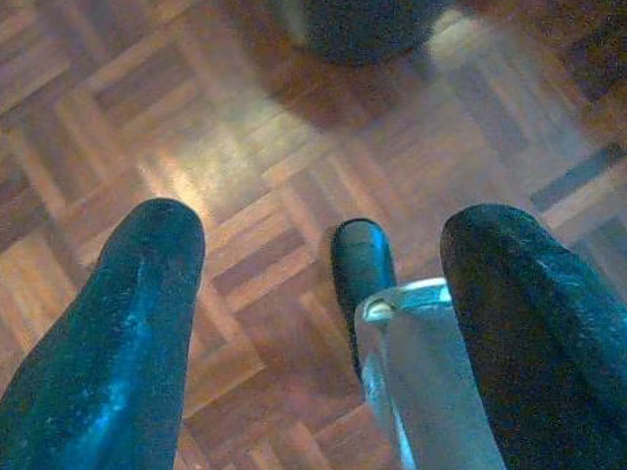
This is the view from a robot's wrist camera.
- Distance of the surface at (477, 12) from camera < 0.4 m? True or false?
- False
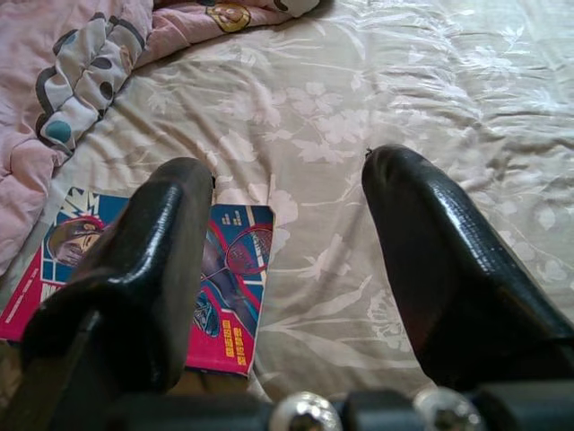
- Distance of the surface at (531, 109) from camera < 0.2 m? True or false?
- False
